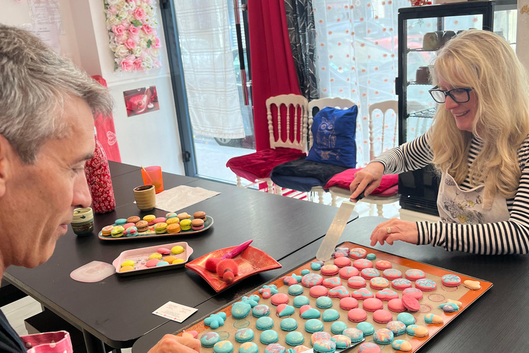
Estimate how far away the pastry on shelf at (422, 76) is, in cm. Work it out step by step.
Edge pixels: (422, 66), (422, 84)
Real size ≈ 11.0 cm
Size in the image = 84 - 66 = 18 px
Focal length ≈ 480 px
Distance = focal length × real size / size in the image = 480 × 11.0 / 18 = 293.3 cm
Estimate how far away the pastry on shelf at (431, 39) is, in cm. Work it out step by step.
Edge pixels: (422, 41), (441, 41)
Real size ≈ 11.1 cm
Size in the image = 441 - 422 = 19 px
Distance = focal length × real size / size in the image = 480 × 11.1 / 19 = 280.4 cm
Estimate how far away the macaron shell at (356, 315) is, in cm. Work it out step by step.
Edge pixels: (347, 315), (367, 315)
Real size ≈ 4.7 cm
Size in the image = 367 - 347 = 20 px
Distance = focal length × real size / size in the image = 480 × 4.7 / 20 = 112.8 cm
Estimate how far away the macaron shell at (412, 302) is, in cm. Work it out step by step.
Edge pixels: (402, 295), (418, 311)
Real size ≈ 5.4 cm
Size in the image = √((418 - 402)² + (311 - 295)²) = 23 px
Distance = focal length × real size / size in the image = 480 × 5.4 / 23 = 112.7 cm
